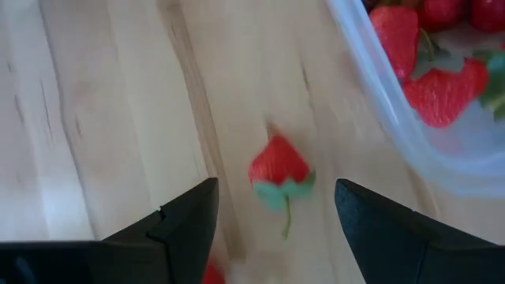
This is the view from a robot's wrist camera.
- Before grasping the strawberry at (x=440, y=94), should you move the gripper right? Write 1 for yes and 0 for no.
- 1
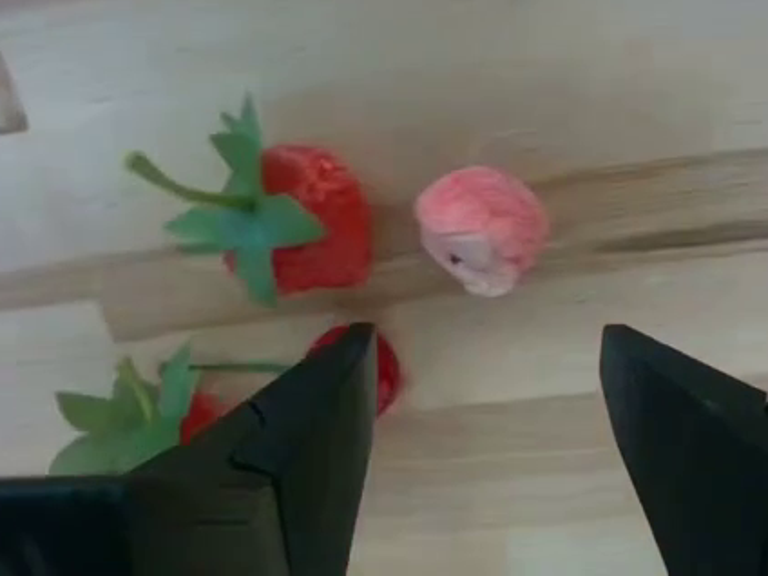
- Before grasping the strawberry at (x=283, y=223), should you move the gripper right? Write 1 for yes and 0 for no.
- 0
